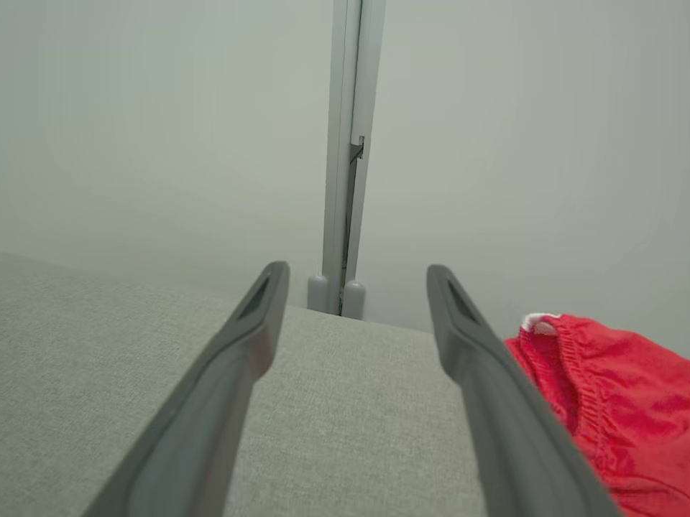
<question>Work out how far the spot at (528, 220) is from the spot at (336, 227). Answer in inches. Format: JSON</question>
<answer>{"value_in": 12.3}</answer>
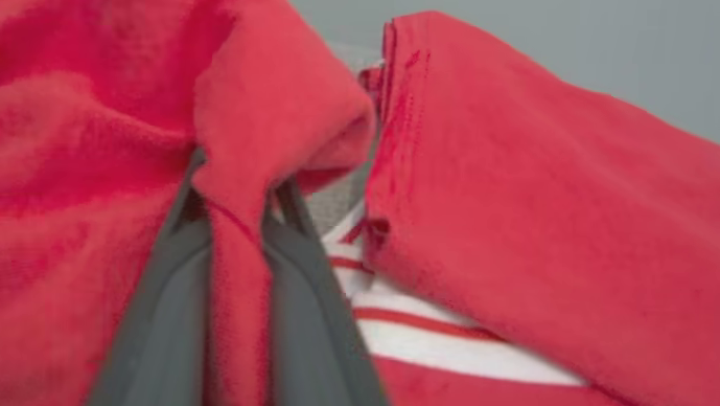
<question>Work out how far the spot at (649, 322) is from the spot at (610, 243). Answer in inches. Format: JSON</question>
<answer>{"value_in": 1.1}</answer>
